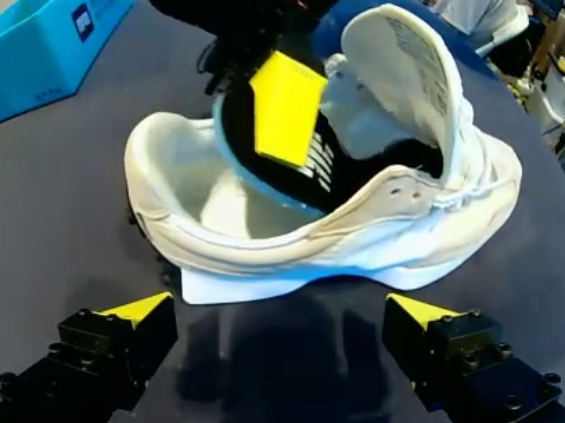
Could you estimate how far point (x=511, y=234) is from the camera?
1: 132 millimeters
2: 213 millimeters
Answer: 2
For this image, determine the depth of point (x=146, y=122).
1: 66 millimeters
2: 114 millimeters
Answer: 2
Depth of point (x=262, y=3) from the viewer?
1: 51 millimeters
2: 80 millimeters
3: 124 millimeters
Answer: 3
Range to point (x=297, y=36)?
1: 67 millimeters
2: 116 millimeters
Answer: 2
